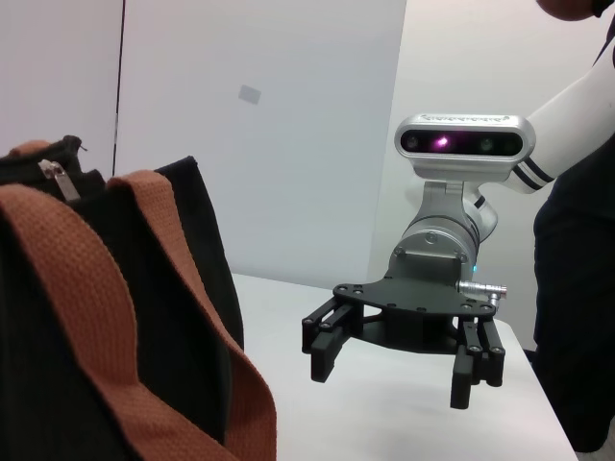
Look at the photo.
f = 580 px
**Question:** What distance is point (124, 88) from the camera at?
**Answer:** Around 399 millimeters.

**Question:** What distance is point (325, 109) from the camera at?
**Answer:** Around 368 millimeters.

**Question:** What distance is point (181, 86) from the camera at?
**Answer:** Around 389 millimeters.

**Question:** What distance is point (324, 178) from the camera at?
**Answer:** Around 376 millimeters.

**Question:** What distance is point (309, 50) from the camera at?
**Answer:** Around 364 millimeters.

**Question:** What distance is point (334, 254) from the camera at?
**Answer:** Around 383 millimeters.

